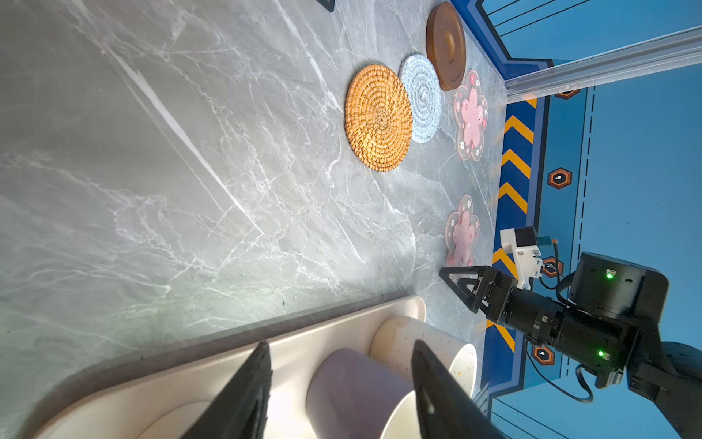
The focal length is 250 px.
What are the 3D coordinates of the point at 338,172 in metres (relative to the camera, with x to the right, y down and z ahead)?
(-0.004, -0.041, 0.250)

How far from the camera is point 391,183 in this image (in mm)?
310

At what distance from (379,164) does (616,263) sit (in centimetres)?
28.7

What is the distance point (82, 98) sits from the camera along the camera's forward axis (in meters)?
0.128

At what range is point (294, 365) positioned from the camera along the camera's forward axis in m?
0.226

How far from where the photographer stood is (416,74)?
319 mm

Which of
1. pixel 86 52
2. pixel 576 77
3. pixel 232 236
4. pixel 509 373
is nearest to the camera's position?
pixel 86 52

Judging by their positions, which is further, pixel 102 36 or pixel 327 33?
pixel 327 33

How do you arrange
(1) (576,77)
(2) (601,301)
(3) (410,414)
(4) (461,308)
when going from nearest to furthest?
(3) (410,414), (2) (601,301), (4) (461,308), (1) (576,77)

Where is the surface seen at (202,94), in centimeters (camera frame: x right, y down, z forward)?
(-9.3, -7.6, 16.4)

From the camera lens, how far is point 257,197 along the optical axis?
0.637 ft

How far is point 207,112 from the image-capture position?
0.548ft

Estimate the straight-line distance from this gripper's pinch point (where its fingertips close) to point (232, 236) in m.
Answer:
0.126

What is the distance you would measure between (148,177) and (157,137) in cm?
2.4

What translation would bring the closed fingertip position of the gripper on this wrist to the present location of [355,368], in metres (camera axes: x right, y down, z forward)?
(0.013, 0.086, 0.142)

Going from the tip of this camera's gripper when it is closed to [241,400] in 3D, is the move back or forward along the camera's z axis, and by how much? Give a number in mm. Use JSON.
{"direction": "back", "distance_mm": 27}

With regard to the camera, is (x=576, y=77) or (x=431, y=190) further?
(x=576, y=77)

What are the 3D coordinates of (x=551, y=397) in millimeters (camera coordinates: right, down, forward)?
(490, 398, 574)

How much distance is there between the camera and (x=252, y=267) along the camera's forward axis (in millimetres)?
196

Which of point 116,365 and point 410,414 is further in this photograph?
point 410,414

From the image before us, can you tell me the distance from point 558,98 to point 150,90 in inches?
31.27

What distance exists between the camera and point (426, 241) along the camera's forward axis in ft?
1.247

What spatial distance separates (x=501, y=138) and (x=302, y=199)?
1.911ft

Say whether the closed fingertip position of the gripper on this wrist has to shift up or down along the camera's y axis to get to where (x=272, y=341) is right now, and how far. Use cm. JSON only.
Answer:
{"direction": "down", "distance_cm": 4.4}

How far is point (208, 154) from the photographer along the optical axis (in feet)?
0.555

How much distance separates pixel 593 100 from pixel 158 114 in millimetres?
796

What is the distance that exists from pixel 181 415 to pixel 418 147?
0.354m
